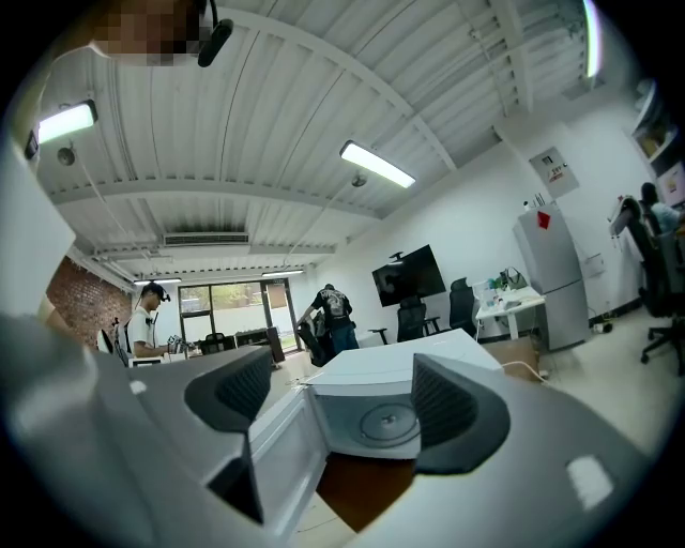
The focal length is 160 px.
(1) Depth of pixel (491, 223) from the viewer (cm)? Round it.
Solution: Its depth is about 198 centimetres.
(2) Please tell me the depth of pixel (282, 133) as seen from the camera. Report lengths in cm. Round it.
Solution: About 155 centimetres from the camera.
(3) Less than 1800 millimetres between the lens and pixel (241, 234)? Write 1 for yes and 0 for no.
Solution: 0
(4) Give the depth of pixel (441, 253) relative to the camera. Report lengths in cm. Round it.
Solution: Pixel (441, 253) sits about 263 centimetres away.
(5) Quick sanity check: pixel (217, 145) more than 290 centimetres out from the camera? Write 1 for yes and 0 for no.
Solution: 0
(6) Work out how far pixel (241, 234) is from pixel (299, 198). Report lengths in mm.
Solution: It's about 1507 millimetres.
